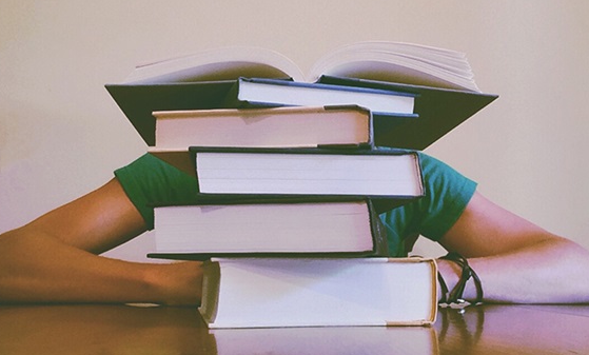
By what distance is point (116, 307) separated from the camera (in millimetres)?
723

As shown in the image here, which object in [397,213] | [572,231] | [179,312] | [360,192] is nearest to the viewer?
[360,192]

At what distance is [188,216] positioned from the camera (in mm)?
540

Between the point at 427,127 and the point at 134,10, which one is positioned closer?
the point at 427,127

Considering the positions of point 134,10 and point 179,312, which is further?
point 134,10

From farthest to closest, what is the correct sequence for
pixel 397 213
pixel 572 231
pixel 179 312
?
pixel 572 231
pixel 397 213
pixel 179 312

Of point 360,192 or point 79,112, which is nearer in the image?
point 360,192

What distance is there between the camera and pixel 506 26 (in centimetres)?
145

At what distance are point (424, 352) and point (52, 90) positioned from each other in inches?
46.2

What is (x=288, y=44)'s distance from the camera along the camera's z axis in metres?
1.40

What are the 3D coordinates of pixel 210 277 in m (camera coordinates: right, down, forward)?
(-0.08, 0.10, 0.61)

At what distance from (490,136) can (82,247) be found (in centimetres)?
92

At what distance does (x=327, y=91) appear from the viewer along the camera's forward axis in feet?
1.86

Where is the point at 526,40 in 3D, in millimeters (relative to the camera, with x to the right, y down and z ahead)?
(554, -327, 1454)

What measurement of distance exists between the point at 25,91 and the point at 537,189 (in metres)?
1.17

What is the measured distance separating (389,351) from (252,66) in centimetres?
30

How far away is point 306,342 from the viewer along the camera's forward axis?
0.43 m

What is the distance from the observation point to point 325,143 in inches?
21.2

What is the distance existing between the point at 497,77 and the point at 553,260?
66 centimetres

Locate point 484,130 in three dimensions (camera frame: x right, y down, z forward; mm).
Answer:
(441, -110, 1419)

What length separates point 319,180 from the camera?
1.75 feet

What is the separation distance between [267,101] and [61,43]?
97 cm

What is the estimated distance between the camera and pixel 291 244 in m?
0.53
